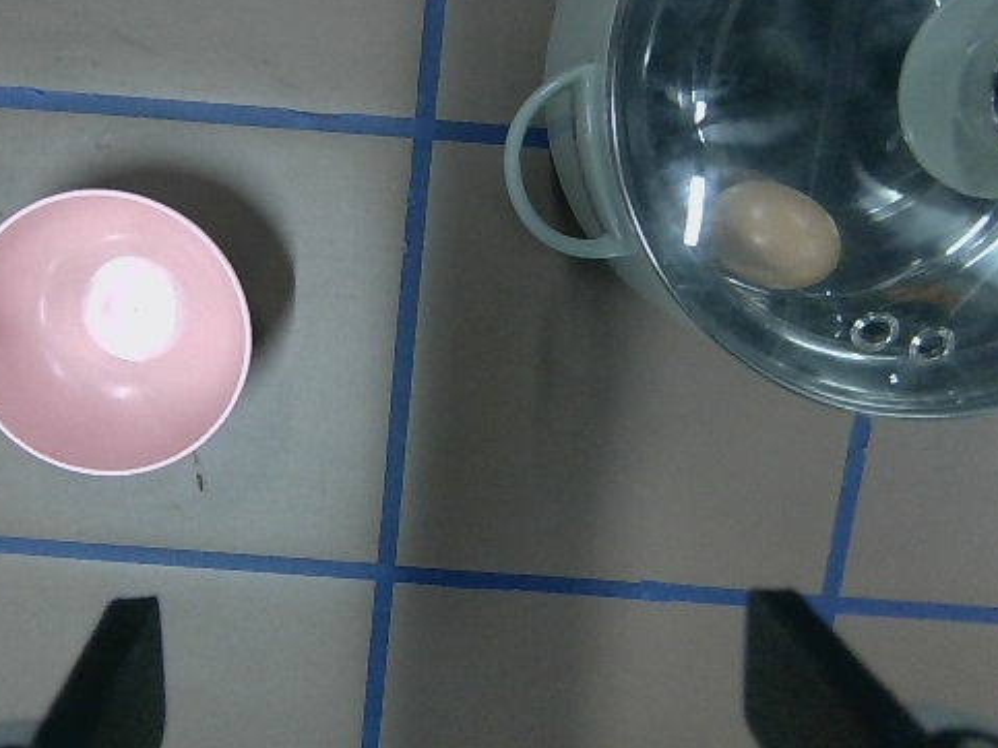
What's the lateral misalignment of the lid relative to the jaws (metres)?
Answer: right: 0.179
What's the lateral misalignment of the tan egg @ [771, 236] relative to the jaws (metres)?
Answer: right: 0.157
What's the lateral misalignment of the bowl @ [102, 308] relative to the jaws (metres)?
Answer: left: 0.148
Looking through the gripper camera, what's the vertical distance between the gripper's aim line and the bowl @ [102, 308] (metres)?
Answer: up: 0.005
